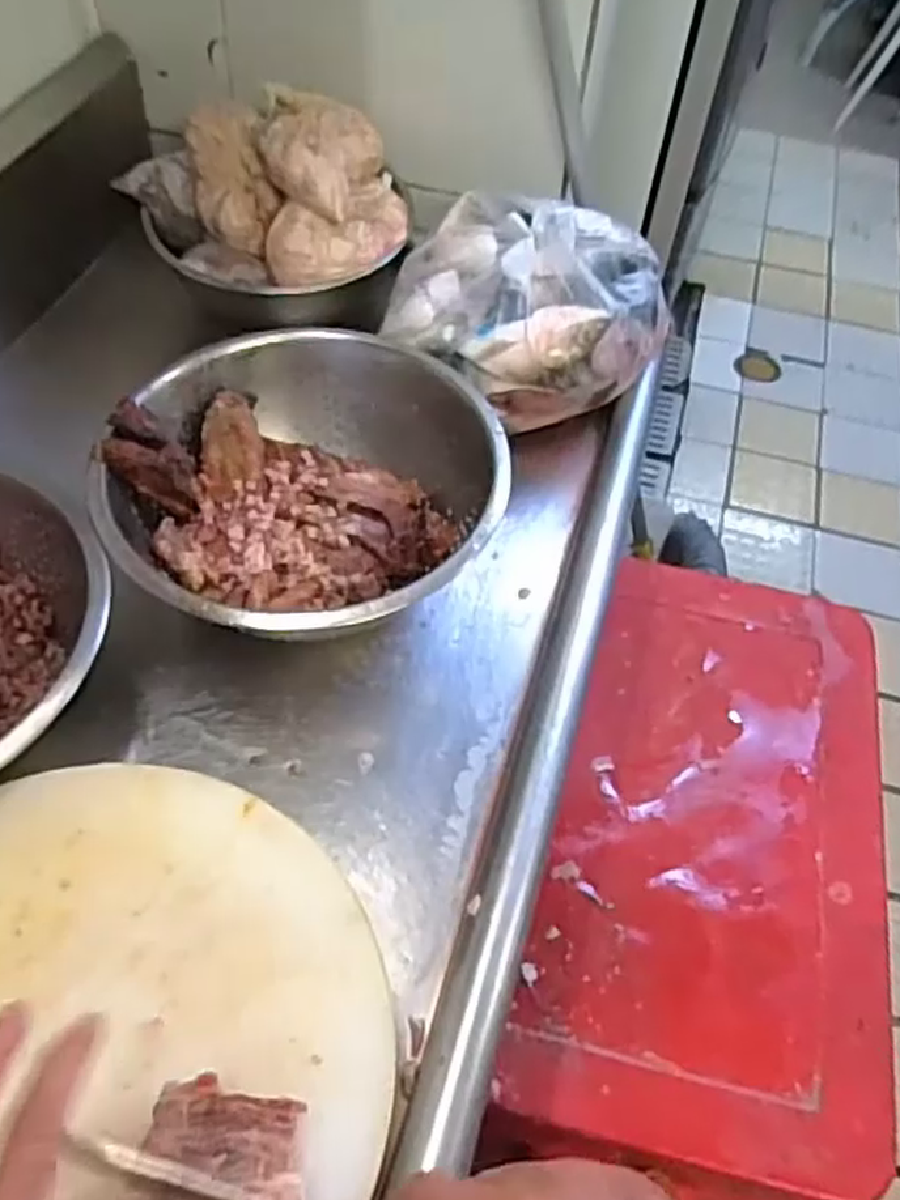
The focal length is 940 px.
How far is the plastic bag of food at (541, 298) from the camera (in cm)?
95.8
